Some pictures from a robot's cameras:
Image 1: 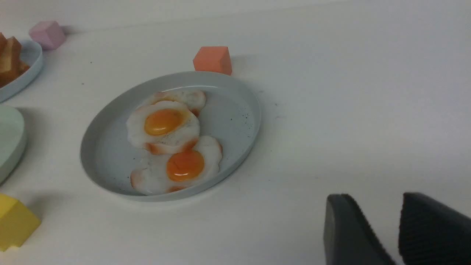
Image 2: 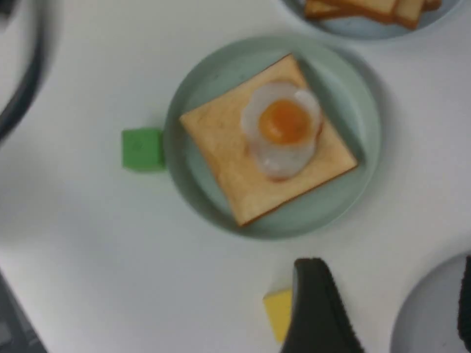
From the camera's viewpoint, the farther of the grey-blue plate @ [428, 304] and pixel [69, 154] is pixel [69, 154].
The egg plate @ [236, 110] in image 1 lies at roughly 362 mm from the camera.
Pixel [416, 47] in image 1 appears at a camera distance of 399 mm.
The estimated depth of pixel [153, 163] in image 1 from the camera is 314 mm.
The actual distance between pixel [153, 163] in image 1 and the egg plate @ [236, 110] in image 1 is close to 105 mm.
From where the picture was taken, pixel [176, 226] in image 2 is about 408 mm away.
